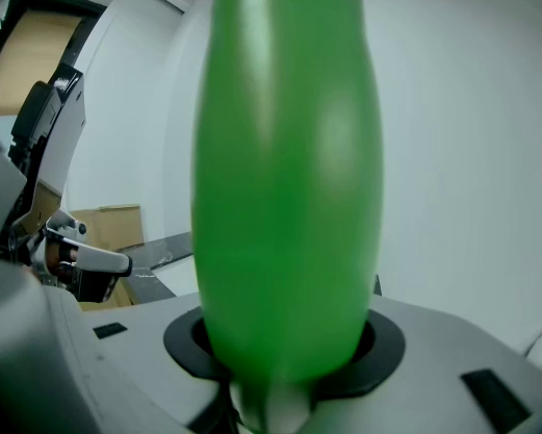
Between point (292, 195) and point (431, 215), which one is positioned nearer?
point (292, 195)

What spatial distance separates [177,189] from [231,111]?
0.977 meters

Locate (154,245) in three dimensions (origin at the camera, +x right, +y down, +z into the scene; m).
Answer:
(-0.575, 0.145, 0.693)

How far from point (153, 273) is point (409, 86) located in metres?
1.111

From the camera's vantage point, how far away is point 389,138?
1.314ft

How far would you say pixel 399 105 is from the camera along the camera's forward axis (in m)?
0.354

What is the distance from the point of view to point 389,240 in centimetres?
45.6

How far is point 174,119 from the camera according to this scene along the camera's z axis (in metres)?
0.728

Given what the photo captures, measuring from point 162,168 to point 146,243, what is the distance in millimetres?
399

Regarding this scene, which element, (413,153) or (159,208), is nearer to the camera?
(413,153)

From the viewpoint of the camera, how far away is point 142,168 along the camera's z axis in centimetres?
86.5

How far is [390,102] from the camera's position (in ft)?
1.207

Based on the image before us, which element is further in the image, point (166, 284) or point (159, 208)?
point (159, 208)

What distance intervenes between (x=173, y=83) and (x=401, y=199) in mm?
1244

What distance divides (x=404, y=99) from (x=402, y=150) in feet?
0.630

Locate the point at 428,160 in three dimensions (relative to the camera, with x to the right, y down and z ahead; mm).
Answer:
(508, -175, 346)

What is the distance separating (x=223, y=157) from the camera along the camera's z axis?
0.040m

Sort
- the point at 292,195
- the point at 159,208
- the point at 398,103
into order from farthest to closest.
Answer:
the point at 159,208, the point at 398,103, the point at 292,195

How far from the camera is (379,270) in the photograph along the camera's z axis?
485mm

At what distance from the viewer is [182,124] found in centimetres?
77.8

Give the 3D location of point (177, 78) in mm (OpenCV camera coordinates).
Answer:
(-569, -781, 652)

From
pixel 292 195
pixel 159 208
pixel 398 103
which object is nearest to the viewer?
pixel 292 195
